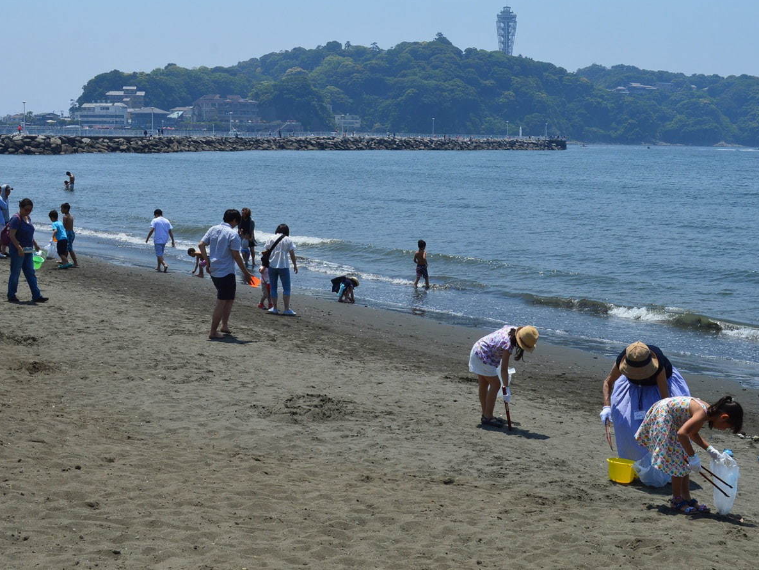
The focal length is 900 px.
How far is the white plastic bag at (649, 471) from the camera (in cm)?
710.9
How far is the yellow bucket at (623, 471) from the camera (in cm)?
718.4
